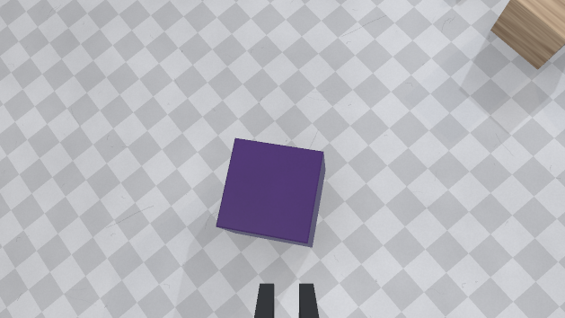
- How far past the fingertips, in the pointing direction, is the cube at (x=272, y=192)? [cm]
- Approximately 10.2 cm.
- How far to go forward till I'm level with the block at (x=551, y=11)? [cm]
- 13.4 cm in the pointing direction.
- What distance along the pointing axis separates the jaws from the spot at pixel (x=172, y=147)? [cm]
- 16.0 cm.
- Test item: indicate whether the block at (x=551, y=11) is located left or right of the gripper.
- Right, I think.
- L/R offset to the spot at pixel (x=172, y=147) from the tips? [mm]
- Best guess: 65 mm left.
